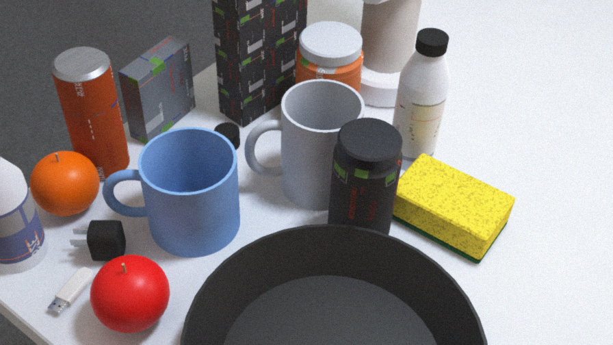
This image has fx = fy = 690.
**Question:** In terms of distance from the camera, by what margin does the box at (158, 89) exceed the plug at (102, 239)?
**Answer:** 4.3 inches

**Question:** If you stretched a string from the spot at pixel (438, 338) straight to the spot at pixel (374, 216), how long would it be?
**Answer:** 4.7 inches

**Question:** is the spot at pixel (378, 37) more distant from the lens than the can at (92, 108)
**Answer:** Yep

